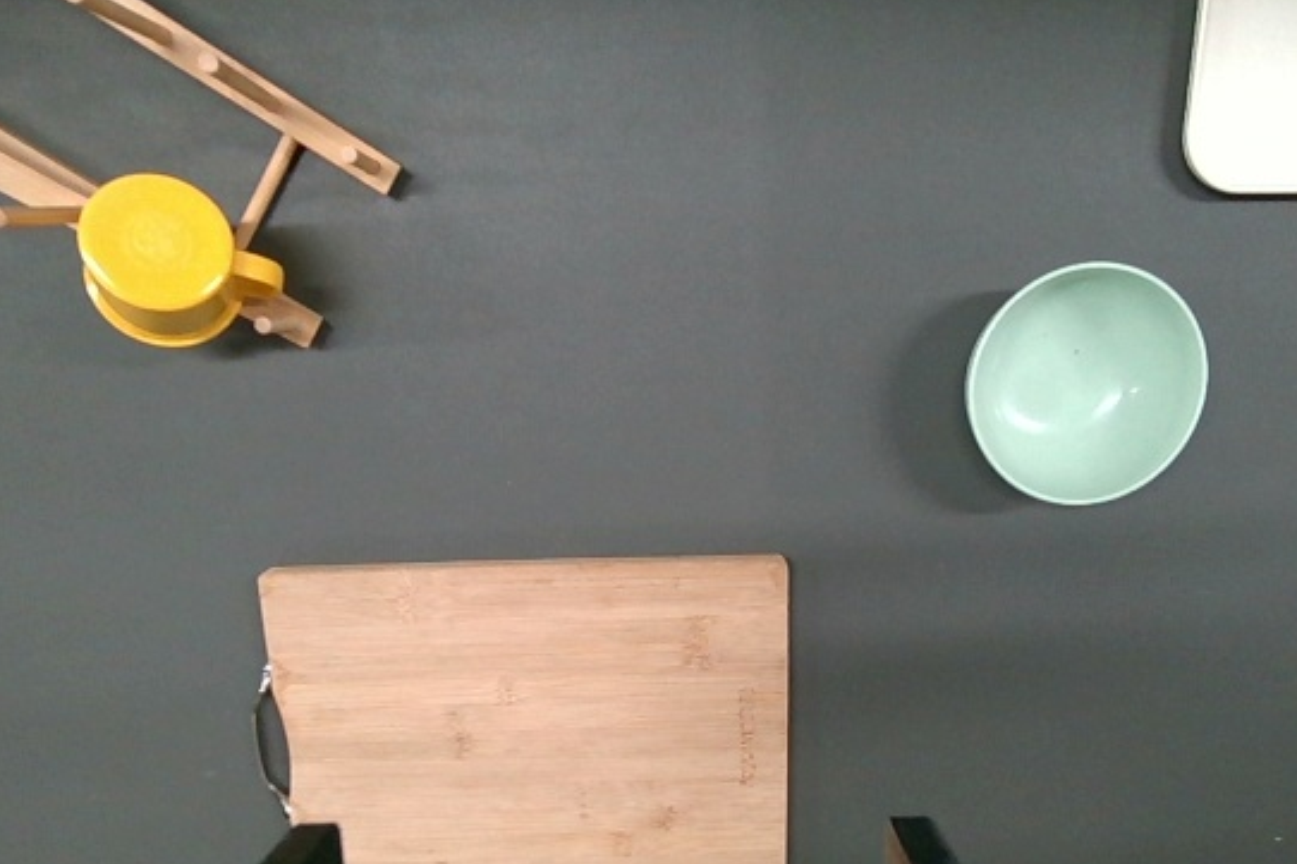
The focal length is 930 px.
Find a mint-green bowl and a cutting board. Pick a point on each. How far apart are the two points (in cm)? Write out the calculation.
Mint-green bowl: pixel (1087, 374), depth ≈ 55.0 cm
Cutting board: pixel (544, 728), depth ≈ 59.6 cm
Difference across the image ≈ 39.6 cm
Depth difference = 59.6 − 55.0 = 4.6 cm
Total distance = √(difference across the image² + depth difference²) = √(39.6² + 4.6²) = 39.9 cm
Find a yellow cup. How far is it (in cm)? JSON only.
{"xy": [168, 274], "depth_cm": 44.3}
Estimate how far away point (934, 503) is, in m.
0.578
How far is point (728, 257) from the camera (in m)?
0.544
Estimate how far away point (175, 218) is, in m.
0.444
